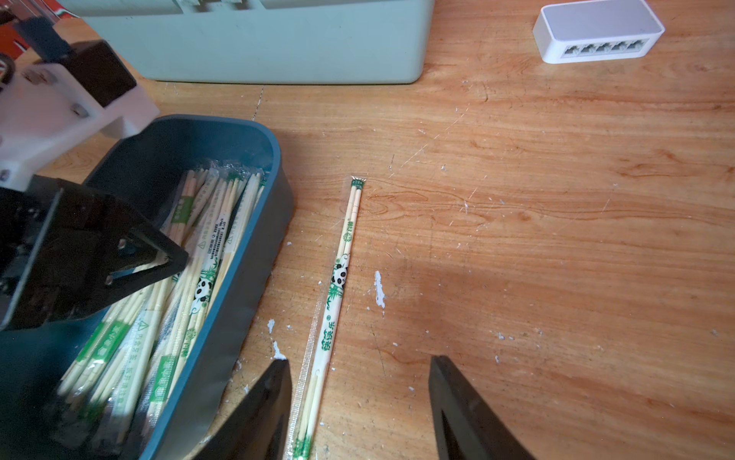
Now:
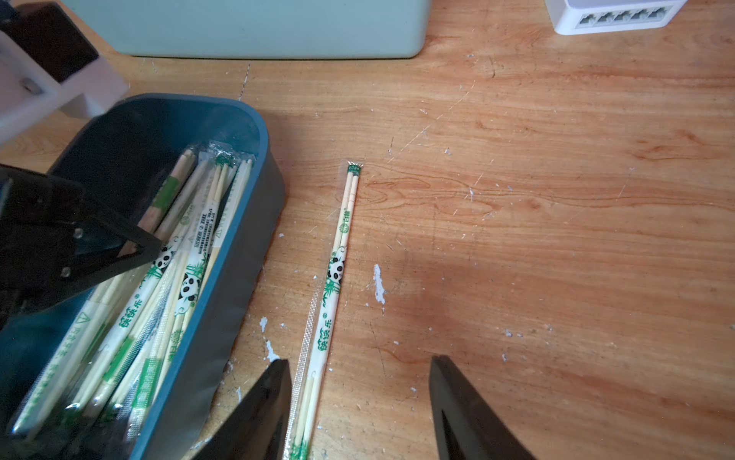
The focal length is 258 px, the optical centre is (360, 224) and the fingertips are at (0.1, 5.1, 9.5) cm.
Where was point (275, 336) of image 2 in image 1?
[282, 337]
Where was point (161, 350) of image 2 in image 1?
[176, 347]
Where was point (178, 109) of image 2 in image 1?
[198, 128]
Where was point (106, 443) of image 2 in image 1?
[127, 436]
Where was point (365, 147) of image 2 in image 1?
[368, 163]
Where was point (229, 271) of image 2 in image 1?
[241, 272]
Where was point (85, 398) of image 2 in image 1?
[106, 392]
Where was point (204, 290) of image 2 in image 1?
[219, 292]
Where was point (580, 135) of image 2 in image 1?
[567, 153]
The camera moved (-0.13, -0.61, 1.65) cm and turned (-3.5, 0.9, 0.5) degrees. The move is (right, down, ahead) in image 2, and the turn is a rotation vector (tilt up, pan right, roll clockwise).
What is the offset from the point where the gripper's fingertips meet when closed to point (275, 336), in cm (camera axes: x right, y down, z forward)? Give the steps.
In image 1: (282, 337)
Lens distortion: small
With the camera's turn undone = (282, 337) rotated by (3.5, -0.9, -0.5) degrees = (280, 320)
Shift in y = 320 - 336 = -16 px
Pixels from centre = 320 - 224 = 96 px
Depth = (focal length * move down - pixels from centre * move ahead) / shift = (258 * (-0.61) - 96 * 1.65) / (-16) = (-157.38 - 158.4) / (-16) = -315.78 / (-16) = 19.7 cm
Right of the camera: about -6.4 cm
Down from the camera: about 8.0 cm
From the fingertips = (right, down, depth) - fingertips = (-6.4, 8.0, 19.7) - (0.1, 5.1, 9.5) = (-6.5, 2.9, 10.2) cm
Would closing now pinch that exact spot? no
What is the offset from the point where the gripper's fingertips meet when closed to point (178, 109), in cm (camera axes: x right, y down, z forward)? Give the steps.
In image 1: (198, 128)
Lens distortion: small
With the camera's turn undone = (198, 128) rotated by (3.5, -0.9, -0.5) degrees = (187, 110)
Shift in x = 187 - 178 = 9 px, too small to triangulate
Depth by eye: about 21.2 cm
Right of the camera: about -15.0 cm
Down from the camera: about -8.8 cm
From the fingertips = (right, down, depth) - fingertips = (-15.0, -8.8, 21.2) - (0.1, 5.1, 9.5) = (-15.1, -13.9, 11.7) cm
Would closing now pinch that exact spot? no
